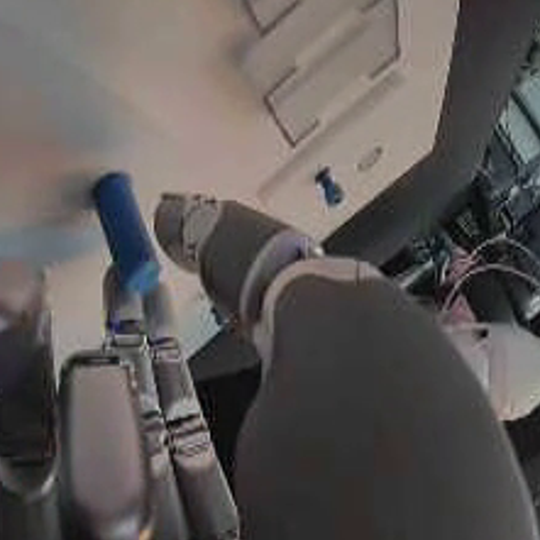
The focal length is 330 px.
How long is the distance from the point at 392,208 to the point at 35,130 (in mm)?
404

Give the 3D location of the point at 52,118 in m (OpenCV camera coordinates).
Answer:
(-0.071, -0.045, 0.095)

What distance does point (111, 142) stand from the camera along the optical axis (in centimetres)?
11.9

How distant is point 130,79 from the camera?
0.349 ft

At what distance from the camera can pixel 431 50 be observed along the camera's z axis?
19.2 cm

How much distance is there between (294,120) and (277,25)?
0.135 feet

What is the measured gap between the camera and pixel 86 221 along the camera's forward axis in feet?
0.444

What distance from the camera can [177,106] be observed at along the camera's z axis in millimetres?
128

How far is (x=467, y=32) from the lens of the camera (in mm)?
196

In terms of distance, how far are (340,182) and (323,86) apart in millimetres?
117

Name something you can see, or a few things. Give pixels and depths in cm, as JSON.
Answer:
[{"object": "small blue peg", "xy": [125, 230], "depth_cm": 11.3}]

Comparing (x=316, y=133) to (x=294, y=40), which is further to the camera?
(x=316, y=133)

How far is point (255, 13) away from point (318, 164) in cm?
11.9

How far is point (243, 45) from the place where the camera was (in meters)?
0.126

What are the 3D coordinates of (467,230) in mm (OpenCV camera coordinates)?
(421, -82, 645)

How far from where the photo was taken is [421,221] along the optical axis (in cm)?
57.7

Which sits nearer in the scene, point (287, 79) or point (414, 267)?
point (287, 79)

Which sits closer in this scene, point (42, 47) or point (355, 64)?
point (42, 47)
